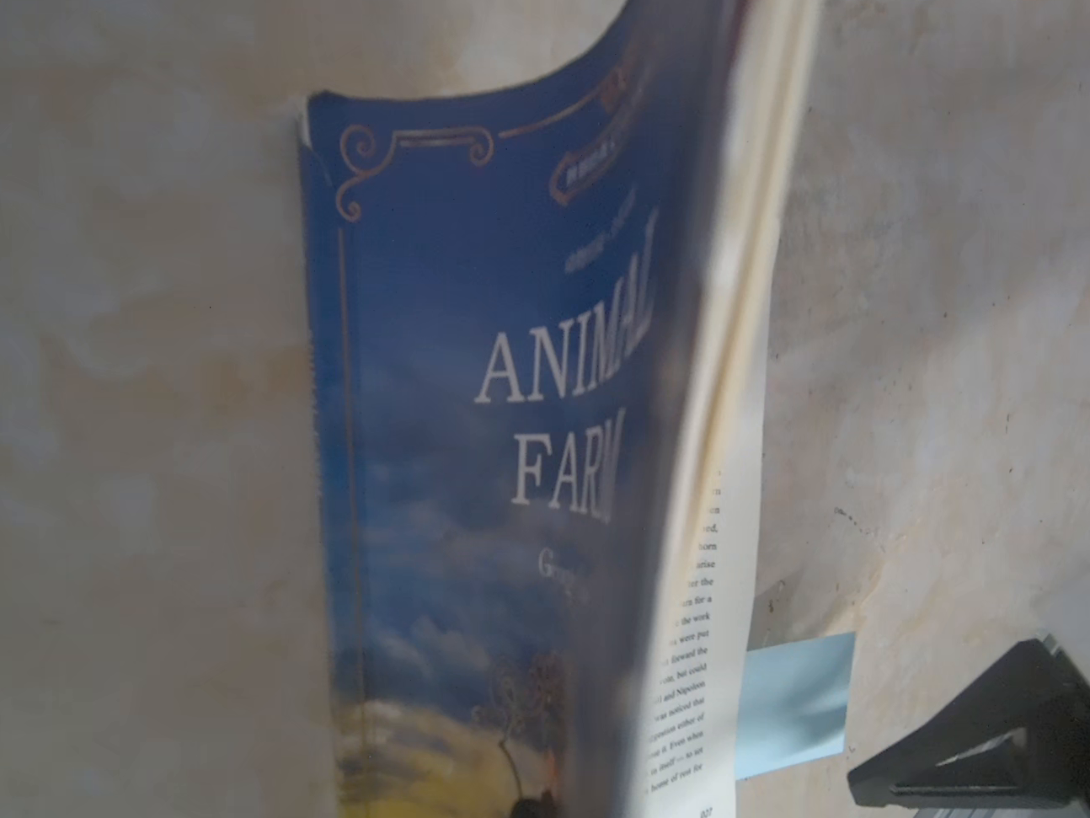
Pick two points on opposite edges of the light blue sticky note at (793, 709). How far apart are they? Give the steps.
Physical size ≈ 5.5 cm
Edge pixels: (788, 767), (800, 641)
Size in pixels = sqrt((800 - 788)^2 + (767 - 641)^2) = 127 px
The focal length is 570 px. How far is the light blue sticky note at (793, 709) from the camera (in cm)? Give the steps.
Depth = focal length * physical size / size in pixels = 570 * 5.5 / 127 = 24.7 cm
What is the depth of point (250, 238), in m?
0.11
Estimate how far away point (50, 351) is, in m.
0.10
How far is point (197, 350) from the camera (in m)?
0.11
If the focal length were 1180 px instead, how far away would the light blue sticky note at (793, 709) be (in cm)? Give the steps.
Depth = focal length * physical size / size in pixels = 1180 * 5.5 / 127 = 51.1 cm
